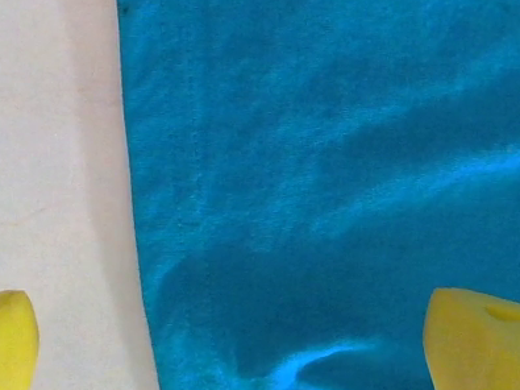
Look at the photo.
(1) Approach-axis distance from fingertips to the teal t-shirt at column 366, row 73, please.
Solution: 2.2 in.
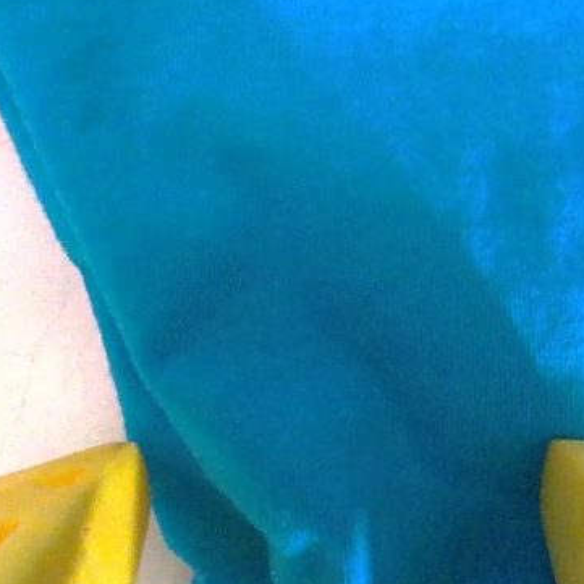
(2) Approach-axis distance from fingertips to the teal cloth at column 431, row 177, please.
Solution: 0.6 in.
